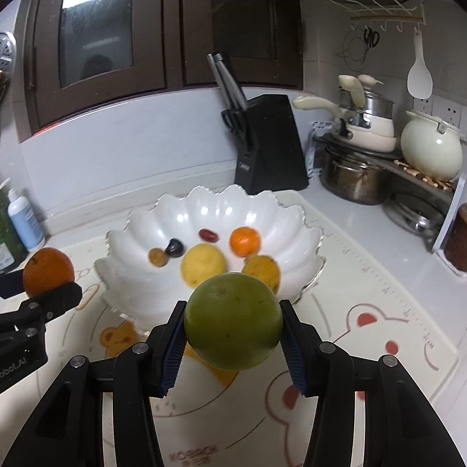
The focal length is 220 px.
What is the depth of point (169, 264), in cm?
31.6
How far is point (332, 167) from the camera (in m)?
0.477
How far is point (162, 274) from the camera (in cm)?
30.1
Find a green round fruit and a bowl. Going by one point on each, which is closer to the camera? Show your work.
Green round fruit: pixel (233, 325), depth ≈ 8.5 cm
Bowl: pixel (129, 230), depth ≈ 30.9 cm
Compare the depths: 8.5 < 30.9
Closer to the camera: green round fruit
